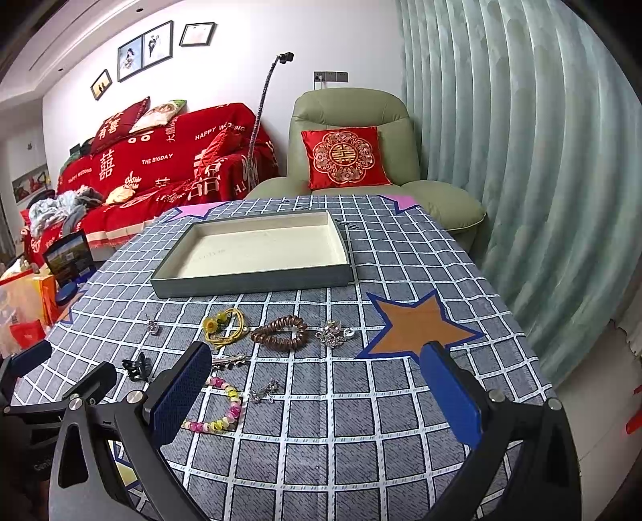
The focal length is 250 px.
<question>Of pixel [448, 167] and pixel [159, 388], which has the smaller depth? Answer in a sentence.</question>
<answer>I'd say pixel [159, 388].</answer>
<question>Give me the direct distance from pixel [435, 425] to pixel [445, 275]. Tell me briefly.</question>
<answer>Looks like 24.7 centimetres.</answer>
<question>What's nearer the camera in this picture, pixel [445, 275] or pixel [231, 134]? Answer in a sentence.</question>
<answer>Pixel [445, 275] sits closer.</answer>
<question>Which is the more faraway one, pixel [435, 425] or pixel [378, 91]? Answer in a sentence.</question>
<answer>Pixel [378, 91] is the farther one.</answer>
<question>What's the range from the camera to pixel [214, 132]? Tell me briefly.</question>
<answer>Depth: 141.9 centimetres.</answer>
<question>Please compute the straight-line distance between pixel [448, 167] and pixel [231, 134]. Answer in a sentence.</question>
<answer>They're about 118.9 centimetres apart.</answer>
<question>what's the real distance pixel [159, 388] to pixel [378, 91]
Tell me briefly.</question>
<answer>Roughly 169.6 centimetres in a straight line.</answer>
